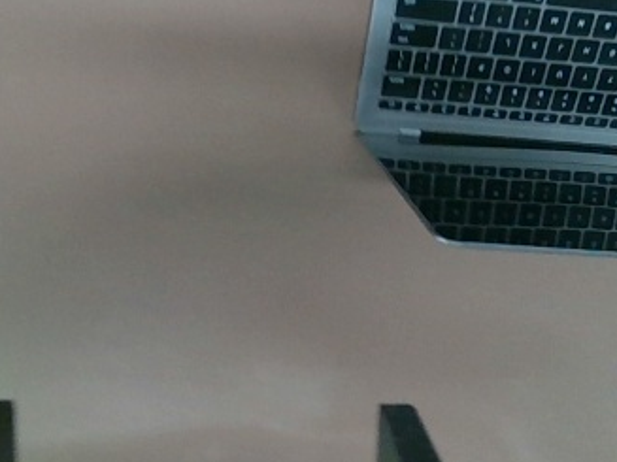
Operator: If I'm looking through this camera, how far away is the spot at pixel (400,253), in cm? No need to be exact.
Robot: about 58 centimetres
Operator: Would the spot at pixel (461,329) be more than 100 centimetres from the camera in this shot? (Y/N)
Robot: N
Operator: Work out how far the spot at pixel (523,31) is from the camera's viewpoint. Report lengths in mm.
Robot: about 494 millimetres
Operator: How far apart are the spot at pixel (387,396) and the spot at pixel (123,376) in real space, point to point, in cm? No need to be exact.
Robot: about 22 centimetres
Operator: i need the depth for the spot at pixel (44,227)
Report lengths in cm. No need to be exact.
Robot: about 53 centimetres
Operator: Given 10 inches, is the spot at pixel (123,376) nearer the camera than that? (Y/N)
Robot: N
